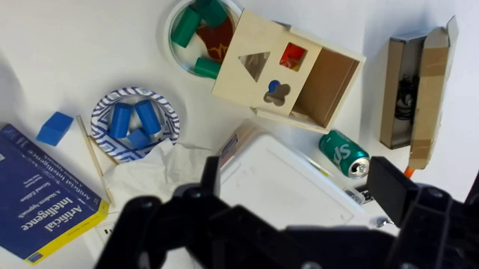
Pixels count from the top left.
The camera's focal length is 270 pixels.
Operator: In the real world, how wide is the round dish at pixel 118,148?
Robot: 14.6 centimetres.
